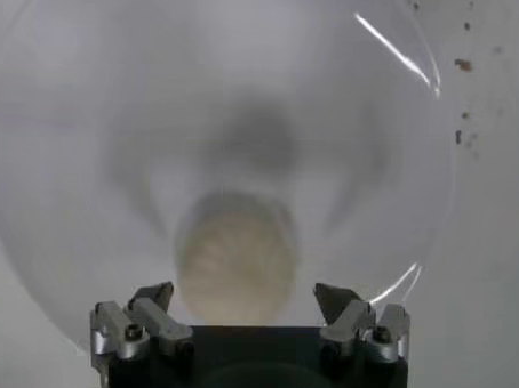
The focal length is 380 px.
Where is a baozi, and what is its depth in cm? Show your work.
Position in the image: (237, 260)
Opposite edges: (181, 263), (295, 263)
Apparent size = 295 - 181 = 114 px
Actual size: about 8.5 cm
Depth = focal length * actual size / apparent size = 380 * 8.5 / 114 = 28.3 cm
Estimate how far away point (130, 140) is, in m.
0.263
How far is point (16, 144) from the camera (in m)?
0.250
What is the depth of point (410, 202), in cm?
28.4
